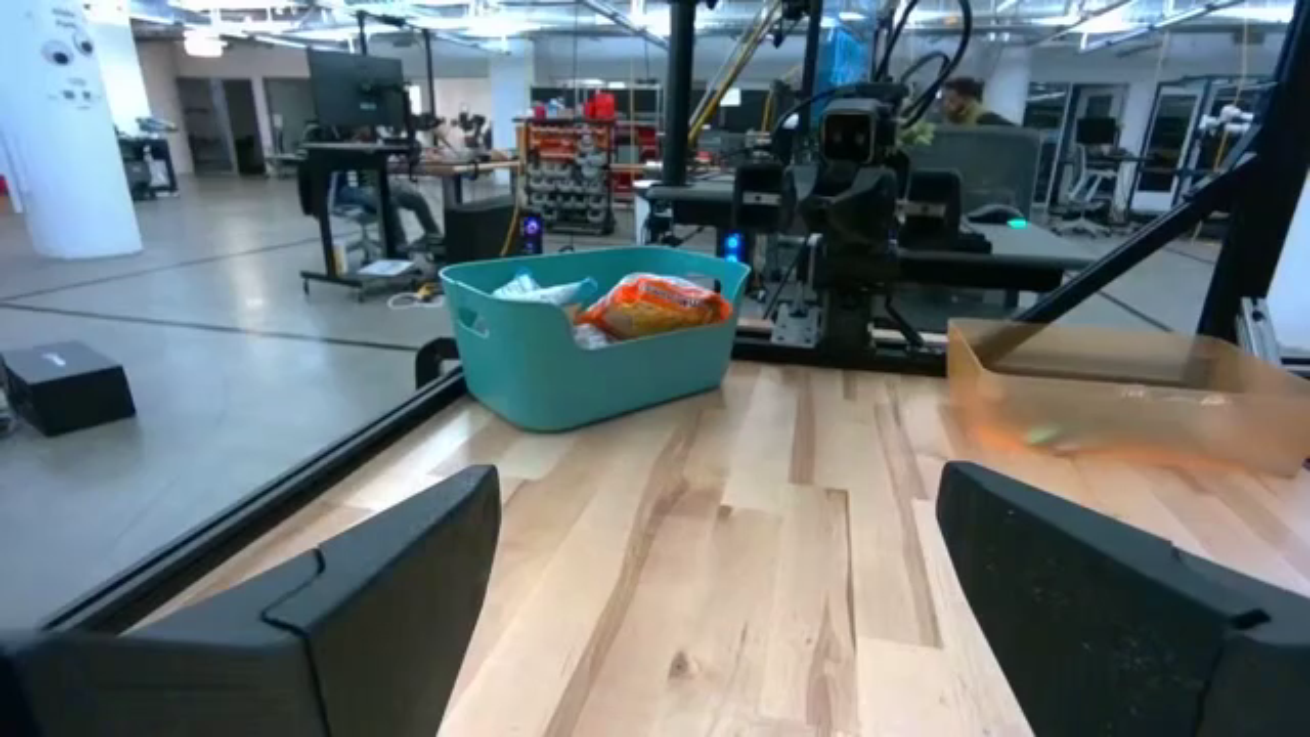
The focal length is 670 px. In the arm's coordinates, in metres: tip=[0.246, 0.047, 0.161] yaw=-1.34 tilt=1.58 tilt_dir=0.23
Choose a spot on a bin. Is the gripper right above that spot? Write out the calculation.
Bin: at (594, 359)
Spot straight below the gripper: below the picture
Error right in the picture ~ -0.064 m
Error up in the picture ~ 0.423 m
Picture right, in the arm's axes = (cos(yaw), sin(yaw)) = (cos(-1.34), sin(-1.34)) = (0.229, -0.973)
Picture up, in the arm's axes = (-sin(yaw), cos(yaw)) = (0.973, 0.229)
Move = error right * picture right + error up * picture up = -0.064 * (0.229, -0.973) + 0.423 * (0.973, 0.229) = (0.397, 0.159) m
Goal = tip + move = (0.246, 0.047) + (0.397, 0.159) = (0.643, 0.206) m
Distance to move = sqrt(0.397**2 + 0.159**2) = 0.428 m
Lined up (within 0.02 m)? 0.428 >= 0.02, so no
